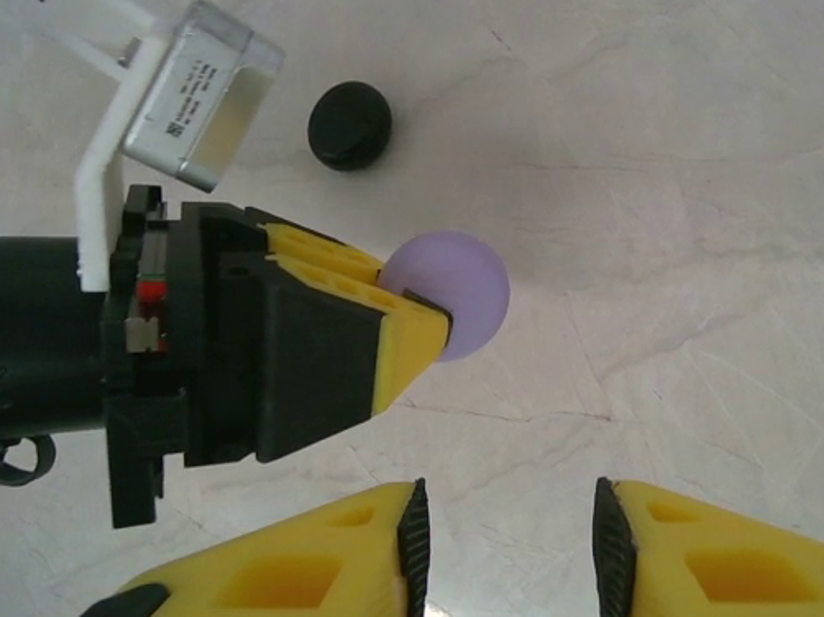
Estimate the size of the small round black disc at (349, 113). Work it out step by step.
Actual span ~ 4.8 cm
Opposite edges: (349, 82), (349, 169)
Span in the image = 169 - 82 = 87 px
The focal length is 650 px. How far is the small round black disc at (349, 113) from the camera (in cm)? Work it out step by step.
Distance from the camera = focal length * actual span / span in the image = 650 * 4.8 / 87 = 35.9 cm
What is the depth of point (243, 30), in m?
0.153
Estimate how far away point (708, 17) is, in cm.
29.2
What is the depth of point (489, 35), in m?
0.339
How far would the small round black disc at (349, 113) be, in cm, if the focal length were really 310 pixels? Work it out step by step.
Distance from the camera = focal length * actual span / span in the image = 310 * 4.8 / 87 = 17.1 cm
